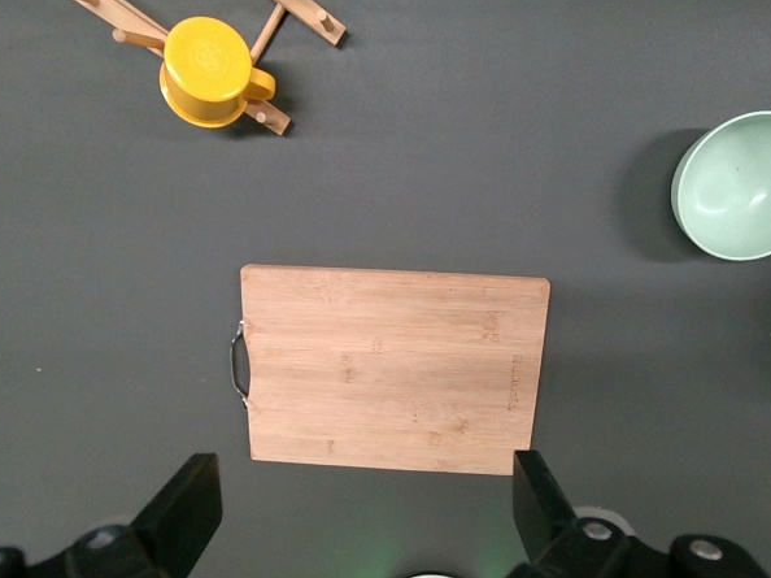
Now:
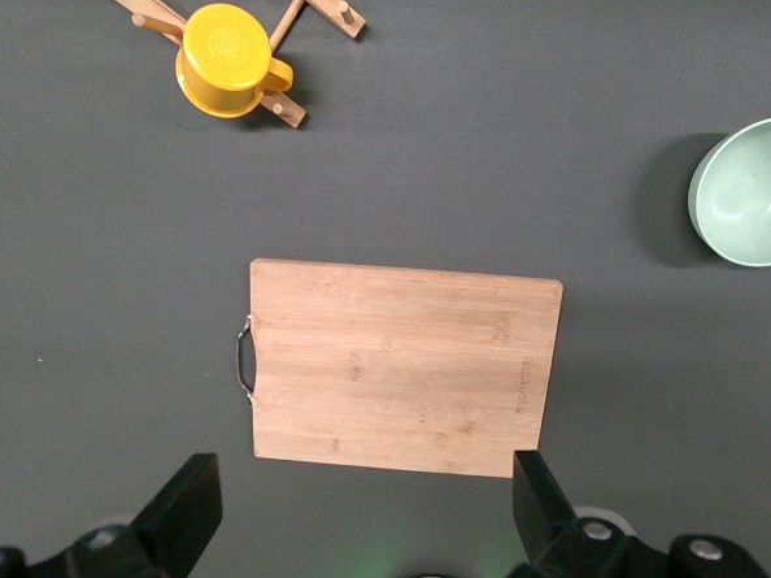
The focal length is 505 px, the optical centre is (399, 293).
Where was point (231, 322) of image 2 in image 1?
[224, 328]
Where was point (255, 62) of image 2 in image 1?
[235, 74]
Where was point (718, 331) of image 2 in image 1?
[706, 325]
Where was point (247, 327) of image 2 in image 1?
[240, 333]
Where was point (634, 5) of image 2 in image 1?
[611, 4]
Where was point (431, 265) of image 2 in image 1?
[419, 267]
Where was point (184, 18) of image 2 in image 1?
[167, 31]
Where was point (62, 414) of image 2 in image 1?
[62, 423]
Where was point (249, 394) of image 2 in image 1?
[244, 398]
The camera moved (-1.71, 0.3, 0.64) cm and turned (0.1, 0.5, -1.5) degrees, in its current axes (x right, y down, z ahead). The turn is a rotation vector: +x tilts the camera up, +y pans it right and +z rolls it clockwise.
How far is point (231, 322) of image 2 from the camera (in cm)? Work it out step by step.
In image 1: (224, 328)
Lens distortion: small
Corrected for the turn = (224, 328) rotated by (-0.1, -0.5, 1.5) degrees = (218, 324)
Disparity in x = 218 - 231 = -13 px
Pixels from centre = 218 - 399 = -181 px
Depth = (focal length · move right - pixels from centre · move ahead) / disparity = (505 · (-1.71) - (-181) · 0.64) / (-13) = (-863.55 - (-115.84)) / (-13) = -747.71 / (-13) = 57.5 cm
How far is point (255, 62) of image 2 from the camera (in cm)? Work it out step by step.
In image 1: (235, 74)
Lens distortion: small
Corrected for the turn = (235, 74) rotated by (-0.1, -0.5, 1.5) degrees = (236, 70)
Disparity in x = 236 - 255 = -19 px
Pixels from centre = 236 - 399 = -163 px
Depth = (focal length · move right - pixels from centre · move ahead) / disparity = (505 · (-1.71) - (-163) · 0.64) / (-19) = (-863.55 - (-104.32)) / (-19) = -759.23 / (-19) = 40.0 cm
